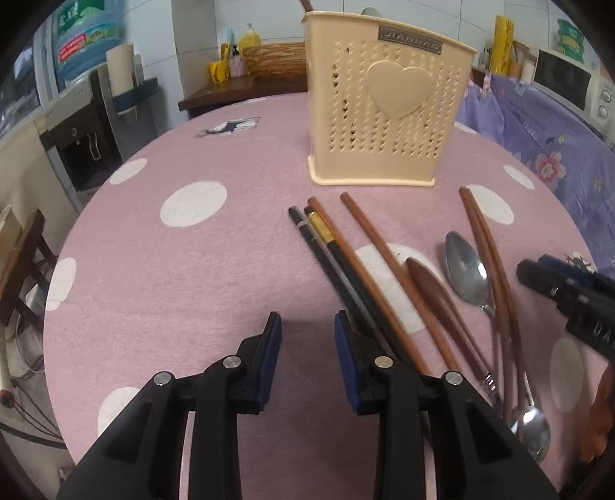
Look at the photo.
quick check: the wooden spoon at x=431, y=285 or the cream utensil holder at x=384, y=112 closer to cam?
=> wooden spoon
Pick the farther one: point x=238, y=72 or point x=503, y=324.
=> point x=238, y=72
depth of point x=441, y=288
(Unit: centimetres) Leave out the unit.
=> 12.8
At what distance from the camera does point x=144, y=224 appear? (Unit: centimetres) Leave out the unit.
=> 18.5
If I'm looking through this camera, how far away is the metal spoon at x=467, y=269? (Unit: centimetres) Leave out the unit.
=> 13.1
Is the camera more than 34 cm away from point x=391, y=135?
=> no
